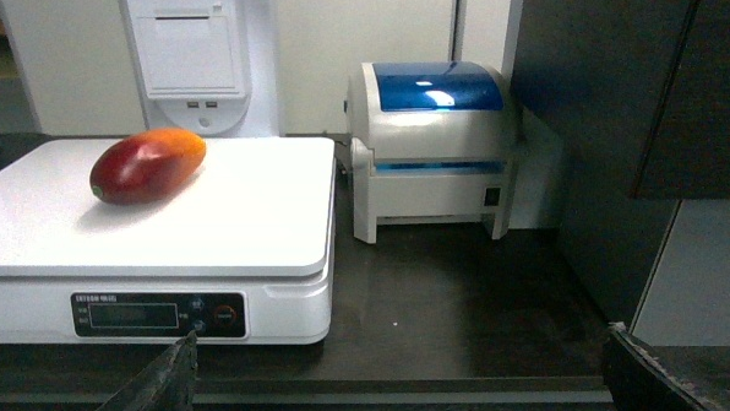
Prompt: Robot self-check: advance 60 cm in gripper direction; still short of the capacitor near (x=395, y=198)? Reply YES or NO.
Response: I can't answer that: there isn't a capacitor in the photo.

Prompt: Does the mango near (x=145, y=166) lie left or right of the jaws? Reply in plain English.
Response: Should be left.

